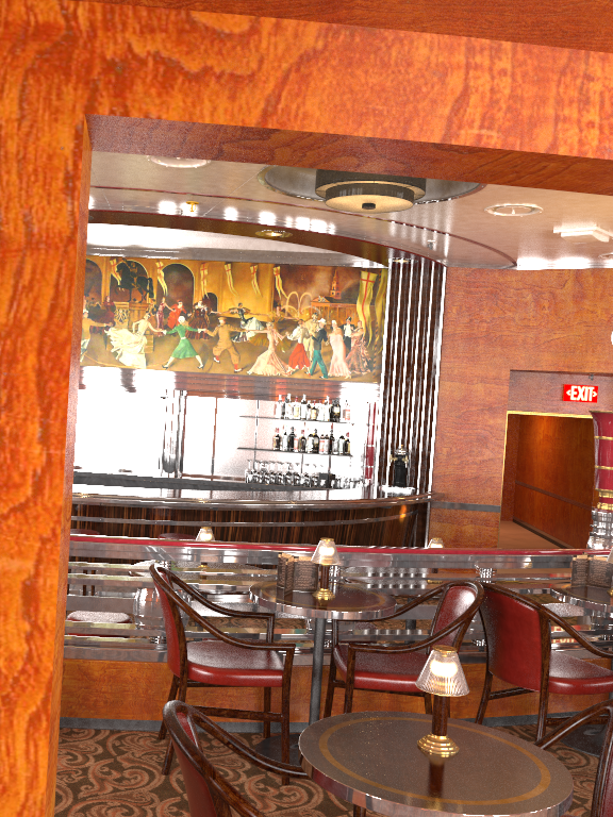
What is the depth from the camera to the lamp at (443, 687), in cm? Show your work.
Edge pixels: (440, 645), (445, 758)
Real size across the view ≈ 28.2 cm
Size in pixels = √((445 − 440)² + (758 − 645)²) = 113 px
Focal length ≈ 940 px
Depth = focal length × real size / size in pixels = 940 × 28.2 / 113 = 234.6 cm
